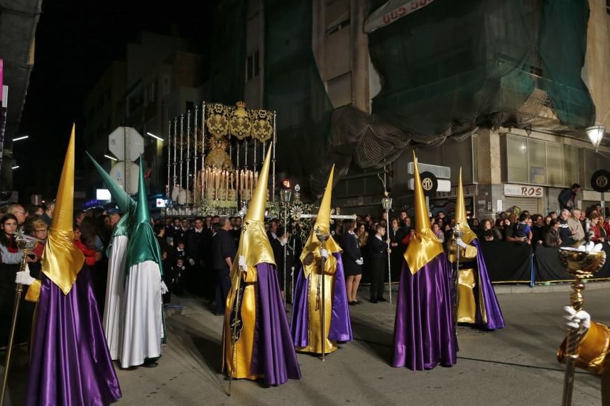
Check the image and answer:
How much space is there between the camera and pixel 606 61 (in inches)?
811

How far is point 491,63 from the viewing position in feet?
51.1

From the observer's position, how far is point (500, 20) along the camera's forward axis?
16.0 meters

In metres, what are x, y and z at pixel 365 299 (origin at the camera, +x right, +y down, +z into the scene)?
(1.46, 2.32, 11.64)

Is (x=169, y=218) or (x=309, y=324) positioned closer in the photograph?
(x=309, y=324)

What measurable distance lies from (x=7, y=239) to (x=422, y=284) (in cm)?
573

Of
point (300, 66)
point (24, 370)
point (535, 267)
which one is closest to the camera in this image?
point (24, 370)

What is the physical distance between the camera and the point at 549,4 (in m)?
17.1

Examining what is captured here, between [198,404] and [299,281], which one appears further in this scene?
[299,281]

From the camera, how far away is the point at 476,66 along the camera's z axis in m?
16.1

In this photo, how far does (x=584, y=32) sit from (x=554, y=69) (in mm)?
3191

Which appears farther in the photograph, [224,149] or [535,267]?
[224,149]

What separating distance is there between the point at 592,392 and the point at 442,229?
30.3 ft

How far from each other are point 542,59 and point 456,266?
41.0 ft

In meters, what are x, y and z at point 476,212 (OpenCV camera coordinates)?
(6.54, 0.37, 18.44)

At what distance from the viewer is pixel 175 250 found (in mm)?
12135

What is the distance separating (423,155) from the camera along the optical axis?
2097 cm

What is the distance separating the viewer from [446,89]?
16.8 meters

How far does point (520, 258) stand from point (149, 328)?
9.66 m

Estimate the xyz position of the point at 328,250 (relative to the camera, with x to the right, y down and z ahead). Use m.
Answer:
(0.33, 0.67, 6.87)

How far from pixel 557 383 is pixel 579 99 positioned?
1574 centimetres

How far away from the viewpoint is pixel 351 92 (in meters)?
22.1

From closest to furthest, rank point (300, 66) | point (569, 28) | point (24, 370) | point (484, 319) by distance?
1. point (24, 370)
2. point (484, 319)
3. point (569, 28)
4. point (300, 66)
